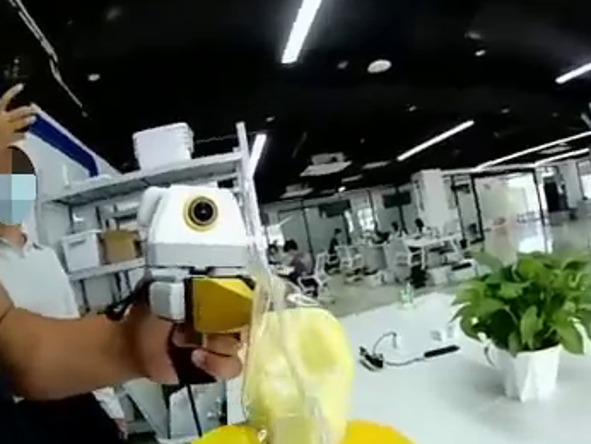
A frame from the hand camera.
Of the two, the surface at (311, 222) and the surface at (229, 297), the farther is the surface at (311, 222).
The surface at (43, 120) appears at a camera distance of 2.2 meters.
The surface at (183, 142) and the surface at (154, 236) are 2.4 meters apart.
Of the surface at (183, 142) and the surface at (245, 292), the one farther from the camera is the surface at (183, 142).
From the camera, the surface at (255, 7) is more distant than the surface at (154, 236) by 2.0 meters.
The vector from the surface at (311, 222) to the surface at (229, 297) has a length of 5.7 meters.
